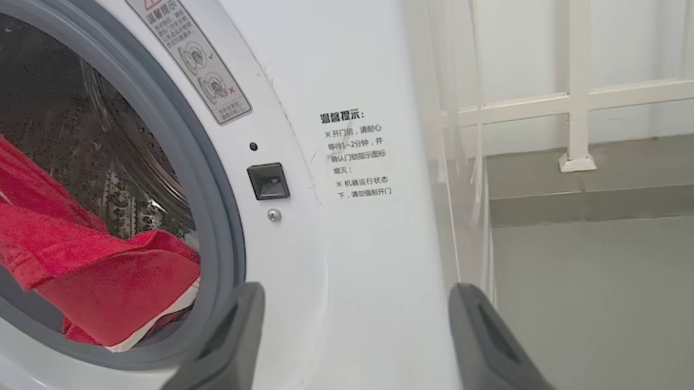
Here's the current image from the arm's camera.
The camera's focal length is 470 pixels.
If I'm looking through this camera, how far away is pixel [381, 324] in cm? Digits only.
27.8
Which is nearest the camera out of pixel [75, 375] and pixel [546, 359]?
pixel [75, 375]
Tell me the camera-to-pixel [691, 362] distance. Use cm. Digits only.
60.6
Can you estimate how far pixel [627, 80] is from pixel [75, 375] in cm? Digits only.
102.7
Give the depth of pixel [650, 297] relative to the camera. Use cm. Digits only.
73.0
